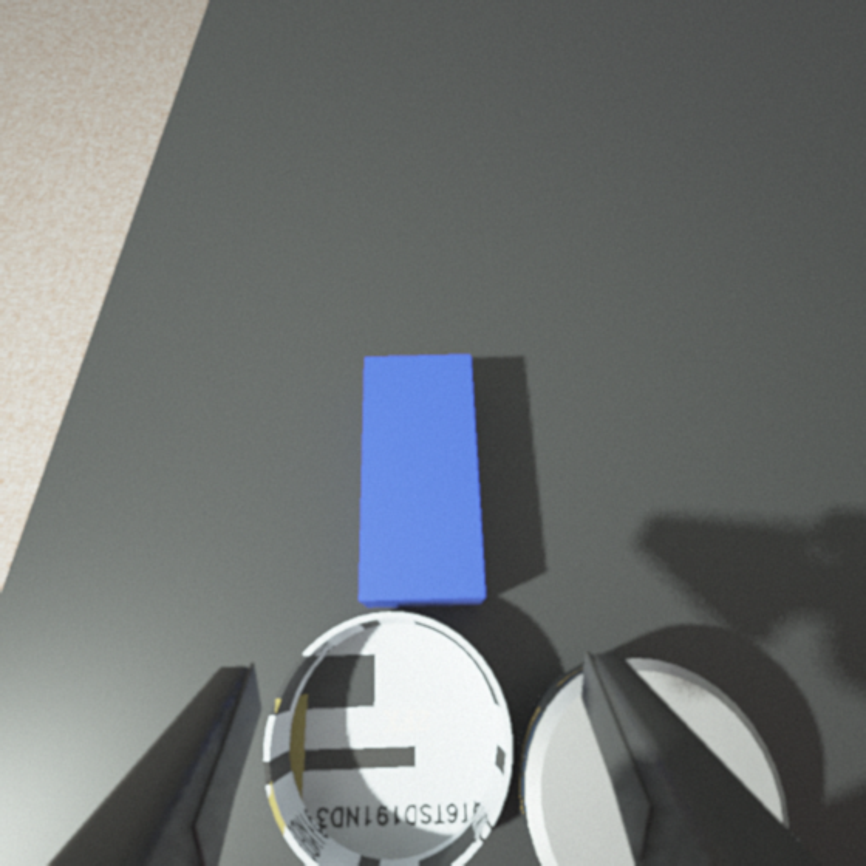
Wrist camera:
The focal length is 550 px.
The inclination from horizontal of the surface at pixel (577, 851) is 0 degrees.
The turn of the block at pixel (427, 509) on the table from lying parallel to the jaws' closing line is 90 degrees.
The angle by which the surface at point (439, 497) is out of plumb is 90 degrees.
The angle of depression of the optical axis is 68 degrees.
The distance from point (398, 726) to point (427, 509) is 8 centimetres.
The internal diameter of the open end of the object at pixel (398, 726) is 8 centimetres.
